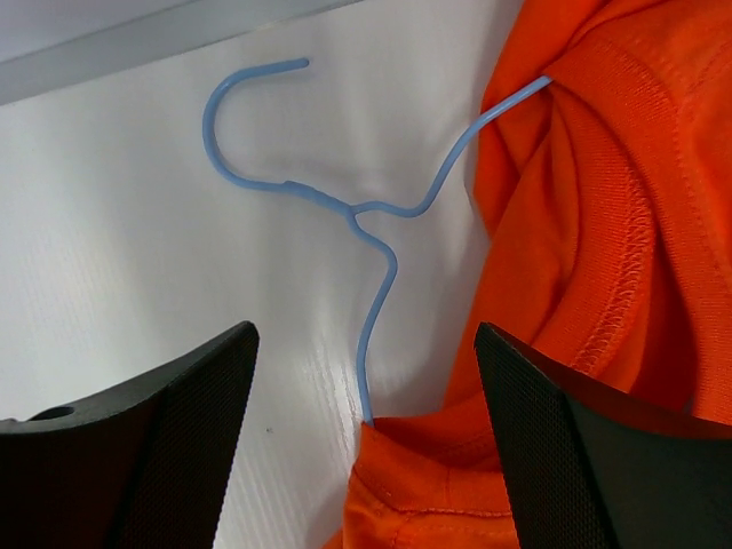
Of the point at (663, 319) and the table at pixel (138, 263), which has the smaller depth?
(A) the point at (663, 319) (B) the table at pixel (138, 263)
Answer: (A) the point at (663, 319)
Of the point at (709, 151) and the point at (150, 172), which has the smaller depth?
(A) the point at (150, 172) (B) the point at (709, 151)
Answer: (B) the point at (709, 151)
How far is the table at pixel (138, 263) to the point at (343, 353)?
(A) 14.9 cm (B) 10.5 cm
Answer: (B) 10.5 cm
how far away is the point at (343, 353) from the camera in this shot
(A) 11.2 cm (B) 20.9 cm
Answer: (B) 20.9 cm
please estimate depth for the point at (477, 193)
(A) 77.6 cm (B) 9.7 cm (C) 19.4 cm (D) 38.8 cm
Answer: (C) 19.4 cm
